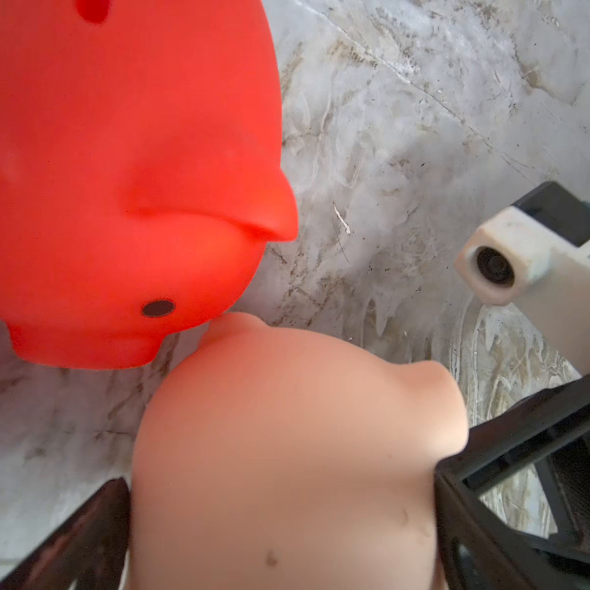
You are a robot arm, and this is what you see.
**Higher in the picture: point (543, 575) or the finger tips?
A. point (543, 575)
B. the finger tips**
B

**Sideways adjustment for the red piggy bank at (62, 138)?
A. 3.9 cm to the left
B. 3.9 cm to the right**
A

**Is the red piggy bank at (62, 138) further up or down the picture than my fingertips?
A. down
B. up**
B

